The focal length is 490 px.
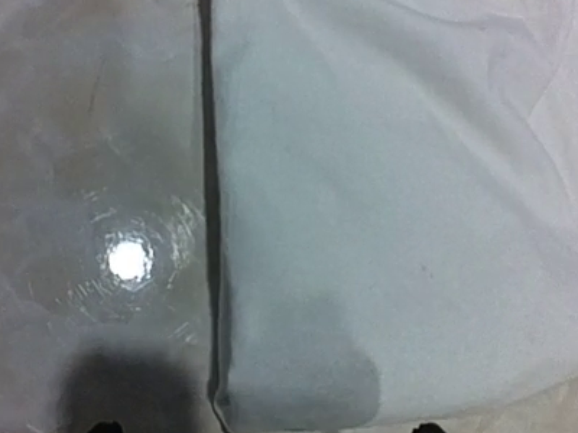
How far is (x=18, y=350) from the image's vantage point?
0.383 feet

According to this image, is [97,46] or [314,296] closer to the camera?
[314,296]

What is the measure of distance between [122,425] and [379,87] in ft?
0.417

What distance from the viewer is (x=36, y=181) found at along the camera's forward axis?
12.9cm

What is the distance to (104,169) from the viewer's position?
0.447 feet

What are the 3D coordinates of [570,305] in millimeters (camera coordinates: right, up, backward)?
(93, -30, -144)

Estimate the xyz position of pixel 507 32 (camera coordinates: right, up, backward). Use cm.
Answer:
(8.6, 7.1, -17.0)

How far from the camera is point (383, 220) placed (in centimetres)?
13.0

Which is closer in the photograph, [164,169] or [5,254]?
[5,254]

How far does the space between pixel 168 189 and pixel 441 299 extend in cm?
8.3

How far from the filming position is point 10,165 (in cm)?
12.8

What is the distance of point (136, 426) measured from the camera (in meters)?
0.122

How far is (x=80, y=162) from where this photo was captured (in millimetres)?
135

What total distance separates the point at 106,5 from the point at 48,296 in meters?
0.098

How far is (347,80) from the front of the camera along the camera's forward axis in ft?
0.482

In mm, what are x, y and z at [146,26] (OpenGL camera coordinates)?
(-47, 64, -152)

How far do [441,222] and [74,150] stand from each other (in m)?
0.110

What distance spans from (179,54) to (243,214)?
0.070m

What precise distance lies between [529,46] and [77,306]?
0.193 metres

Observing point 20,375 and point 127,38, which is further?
point 127,38

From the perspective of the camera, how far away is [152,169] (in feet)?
0.463
